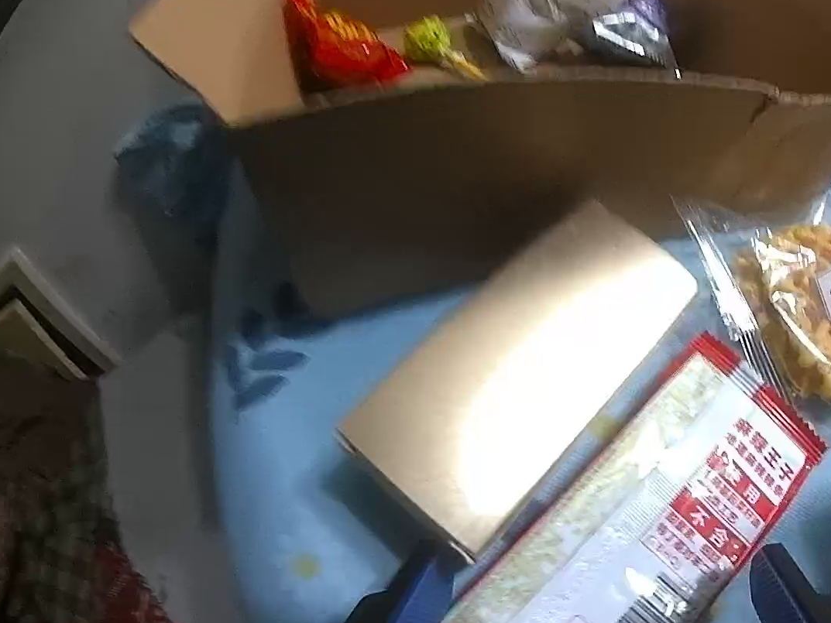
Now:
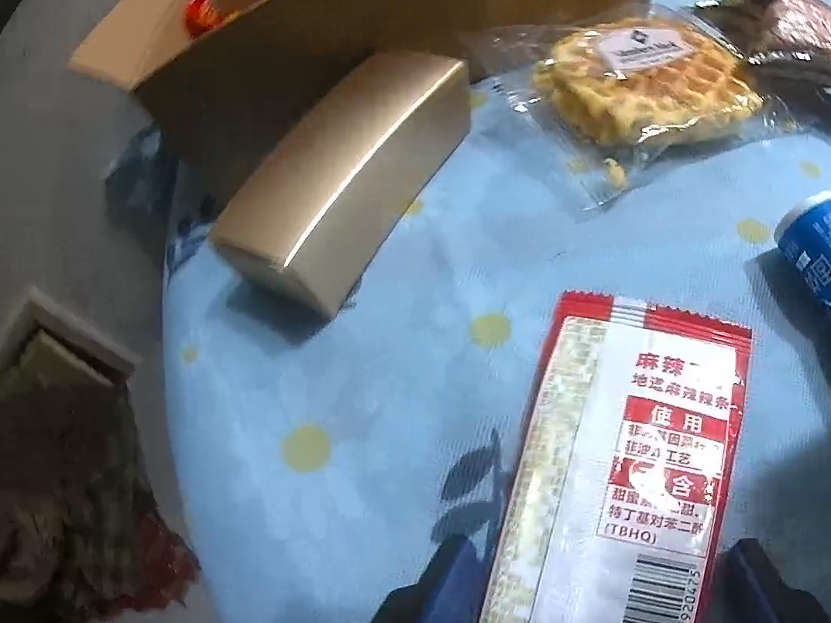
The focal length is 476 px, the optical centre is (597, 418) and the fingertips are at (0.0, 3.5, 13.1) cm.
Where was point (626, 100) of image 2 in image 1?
out of view
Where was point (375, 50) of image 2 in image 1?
[583, 190]
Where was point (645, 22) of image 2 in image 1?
out of view
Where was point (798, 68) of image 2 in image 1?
out of view
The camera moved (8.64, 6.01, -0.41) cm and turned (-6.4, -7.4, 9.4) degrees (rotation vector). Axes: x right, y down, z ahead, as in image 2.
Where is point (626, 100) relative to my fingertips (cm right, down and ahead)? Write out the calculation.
Same point in image 1: out of view, so can't triangulate
Depth ~ 14.0 cm
Right of the camera ~ 1.0 cm
Down from the camera ~ -11.2 cm
Offset = (right, down, depth) - fingertips = (1.0, -11.2, 14.0) - (0.0, 3.5, 13.1) = (1.0, -14.7, 0.9) cm
Between the fingers? no
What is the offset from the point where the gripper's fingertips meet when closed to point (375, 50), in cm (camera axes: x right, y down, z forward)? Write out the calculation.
Same point in image 1: (583, 190)
Lens distortion: too large to triangulate
Depth ~ 12.7 cm
Right of the camera ~ -8.6 cm
Down from the camera ~ -14.2 cm
Offset = (right, down, depth) - fingertips = (-8.6, -14.2, 12.7) - (0.0, 3.5, 13.1) = (-8.6, -17.7, -0.4) cm
Between the fingers? no
